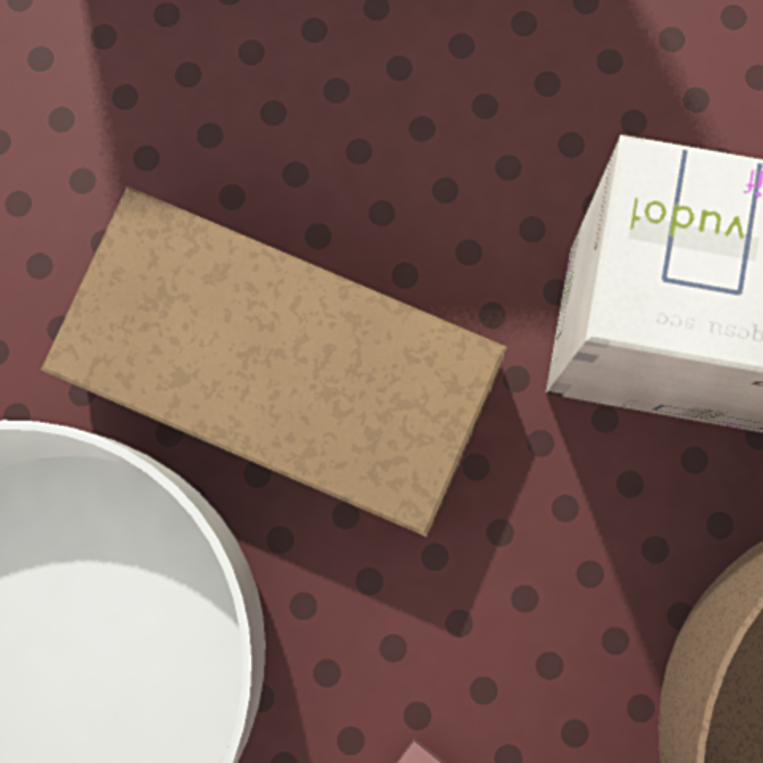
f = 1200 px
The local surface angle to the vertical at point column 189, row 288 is 90 deg.
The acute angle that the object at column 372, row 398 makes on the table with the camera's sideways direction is 24 deg.
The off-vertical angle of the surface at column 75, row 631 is 90 deg.
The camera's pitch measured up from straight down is 7 deg.
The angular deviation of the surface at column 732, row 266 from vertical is 90 deg.
